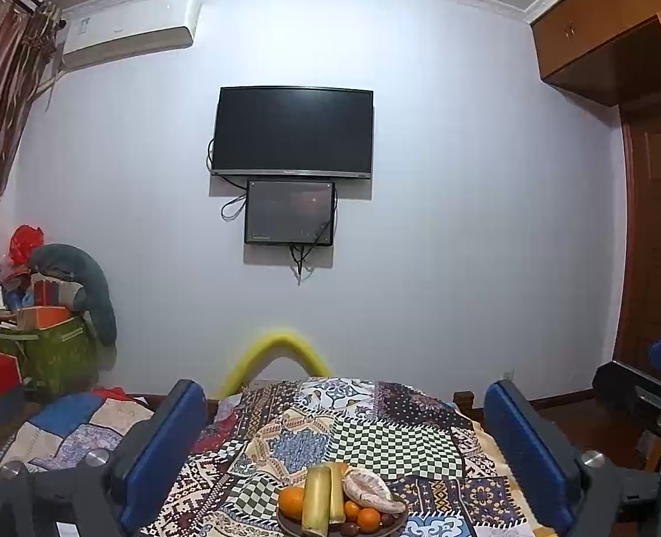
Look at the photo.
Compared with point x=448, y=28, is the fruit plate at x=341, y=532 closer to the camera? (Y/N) Y.
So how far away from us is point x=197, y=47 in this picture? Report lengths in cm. Around 150.9 centimetres.
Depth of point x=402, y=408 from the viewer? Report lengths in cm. Around 80.6 centimetres.
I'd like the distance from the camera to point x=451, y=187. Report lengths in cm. Around 166.5 centimetres.
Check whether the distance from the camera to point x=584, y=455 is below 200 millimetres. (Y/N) Y.
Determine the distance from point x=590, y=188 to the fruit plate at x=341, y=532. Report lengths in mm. Around 2252 millimetres.
